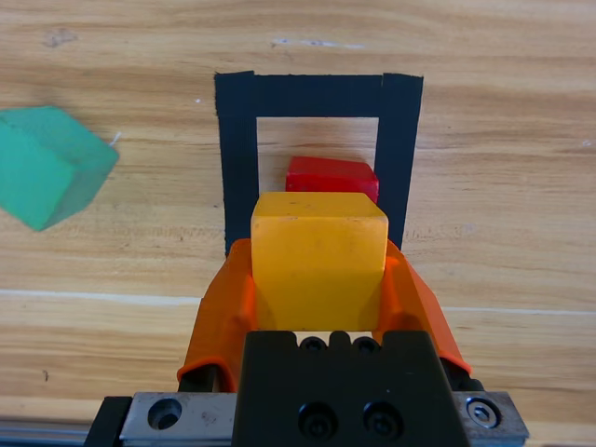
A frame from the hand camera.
Can you estimate how far the red cube @ (331, 177) is from the yellow cube @ (318, 256)? Answer in cm. A rough figure will do. Leave out the unit.
Answer:
5
Taking depth into account, what's the distance between the spot at (70, 392) and the spot at (166, 74)? Answer in cm. A rough figure will do. Leave out the unit.
Answer:
24
what depth is the yellow cube @ (318, 256) at
Answer in cm. A rough figure will do. Leave out the unit.
Answer:
11
